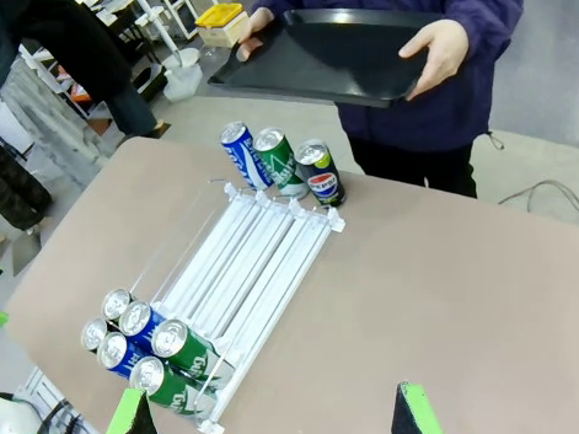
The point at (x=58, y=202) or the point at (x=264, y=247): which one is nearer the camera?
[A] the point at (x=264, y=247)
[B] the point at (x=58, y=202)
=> [A] the point at (x=264, y=247)
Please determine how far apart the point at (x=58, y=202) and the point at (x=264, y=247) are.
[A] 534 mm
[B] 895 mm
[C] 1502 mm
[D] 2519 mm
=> [D] 2519 mm
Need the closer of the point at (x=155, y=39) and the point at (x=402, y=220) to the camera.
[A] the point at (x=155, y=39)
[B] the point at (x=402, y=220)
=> [B] the point at (x=402, y=220)
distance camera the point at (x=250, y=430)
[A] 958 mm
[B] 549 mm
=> [B] 549 mm
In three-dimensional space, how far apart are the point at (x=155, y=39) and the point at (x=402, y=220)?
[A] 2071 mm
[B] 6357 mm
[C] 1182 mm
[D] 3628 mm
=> [D] 3628 mm
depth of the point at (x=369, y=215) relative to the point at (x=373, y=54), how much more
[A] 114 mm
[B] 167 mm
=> [A] 114 mm
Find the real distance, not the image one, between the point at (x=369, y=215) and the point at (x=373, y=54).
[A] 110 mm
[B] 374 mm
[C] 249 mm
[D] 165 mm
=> [C] 249 mm
